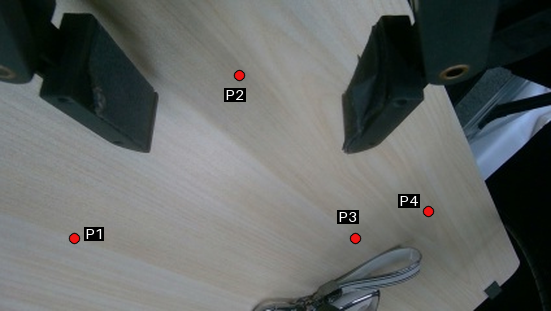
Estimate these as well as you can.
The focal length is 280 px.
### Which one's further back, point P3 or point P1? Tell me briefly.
point P3

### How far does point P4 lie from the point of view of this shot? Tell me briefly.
Approximately 240 mm.

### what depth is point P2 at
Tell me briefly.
Close to 131 mm.

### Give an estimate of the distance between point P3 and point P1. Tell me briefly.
My estimate is 178 mm.

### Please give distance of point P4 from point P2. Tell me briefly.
It's about 201 mm.

